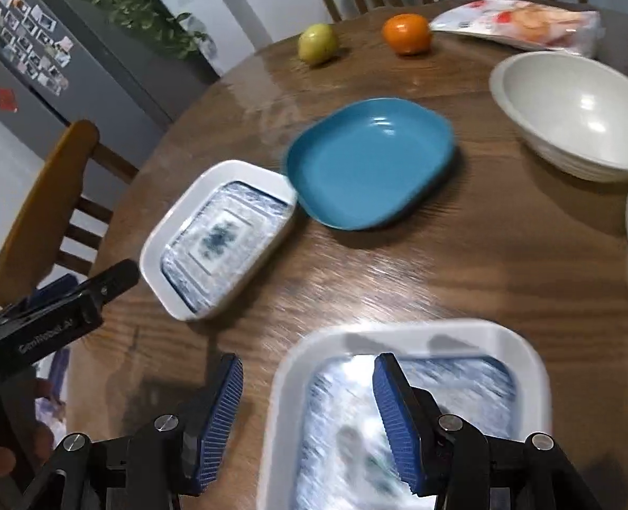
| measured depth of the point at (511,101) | 18.9 centimeters |
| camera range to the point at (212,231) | 30.0 centimeters |
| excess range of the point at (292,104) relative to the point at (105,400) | 12.2 centimeters |
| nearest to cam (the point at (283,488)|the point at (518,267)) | the point at (283,488) |
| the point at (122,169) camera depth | 58.6 centimeters |
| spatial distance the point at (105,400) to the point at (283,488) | 21.9 centimeters |
